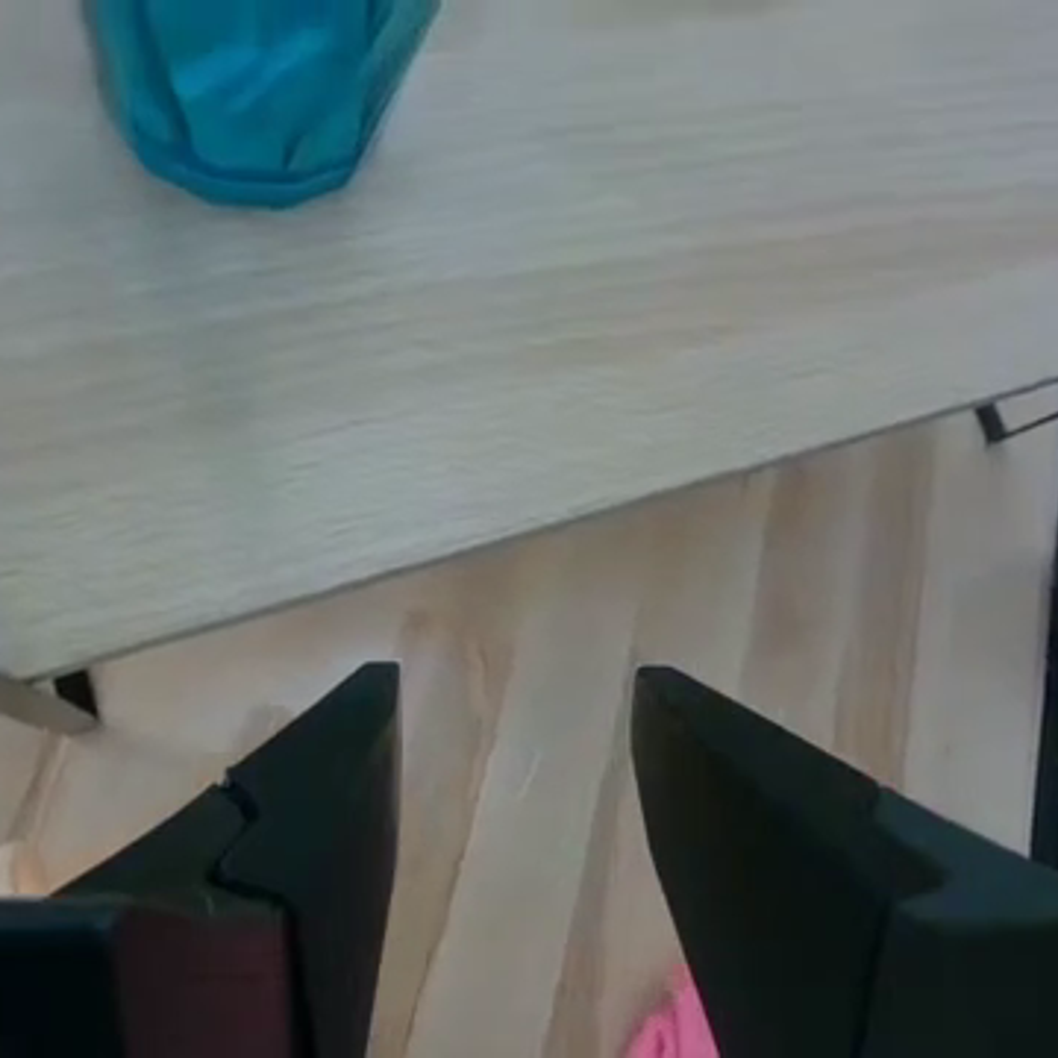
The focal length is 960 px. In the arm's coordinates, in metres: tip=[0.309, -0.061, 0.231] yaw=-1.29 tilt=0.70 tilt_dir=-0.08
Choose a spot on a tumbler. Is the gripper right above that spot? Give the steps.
Tumbler: at (257, 86)
Spot straight below the gripper: (372, 756)
Offset right in the picture ≈ -0.032 m
Offset up in the picture ≈ 0.124 m
Picture right, in the arm's axes = (cos(yaw), sin(yaw)) = (cos(-1.29), sin(-1.29)) = (0.277, -0.961)
Picture up, in the arm's axes = (-sin(yaw), cos(yaw)) = (0.961, 0.277)
Move = offset right × picture right + offset up × picture up = -0.032 × (0.277, -0.961) + 0.124 × (0.961, 0.277) = (0.110, 0.065) m
Target = tip + move = (0.309, -0.061) + (0.110, 0.065) = (0.419, 0.004) m
Length of the move = √(0.110² + 0.065²) = 0.128 m
Lined up (within 0.02 m)? 0.128 ≥ 0.02, so no
